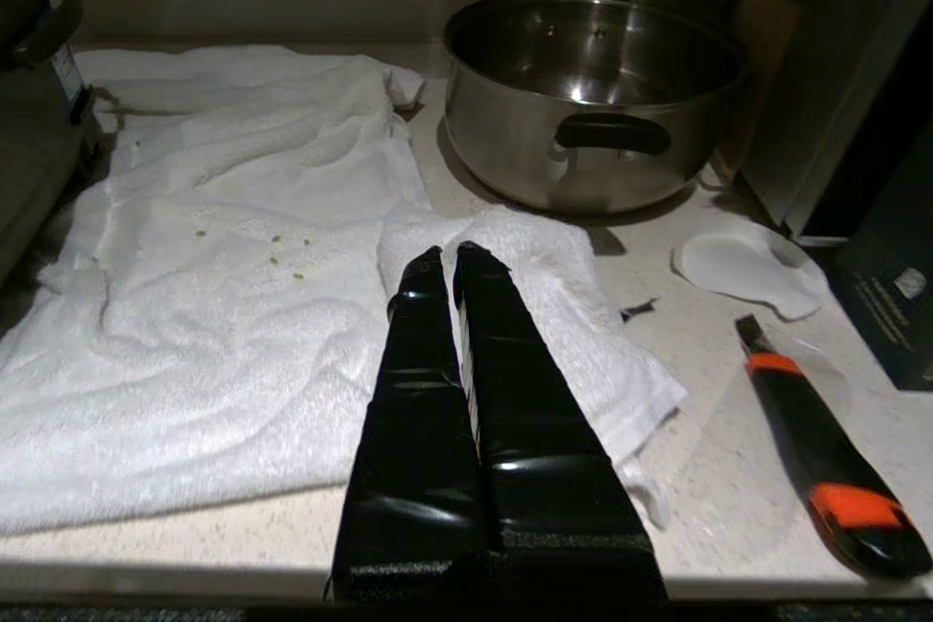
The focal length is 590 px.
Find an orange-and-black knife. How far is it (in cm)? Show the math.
Position in the image: (828, 457)
Edge pixels: (789, 478), (848, 436)
Size in the image = sqrt((848 - 789)**2 + (478 - 436)**2) = 72 px
Real size ~ 4.0 cm
Distance = focal length * real size / size in the image = 590 * 4.0 / 72 = 32.8 cm
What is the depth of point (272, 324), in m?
0.41
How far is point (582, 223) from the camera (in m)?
0.50
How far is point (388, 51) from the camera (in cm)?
70.2
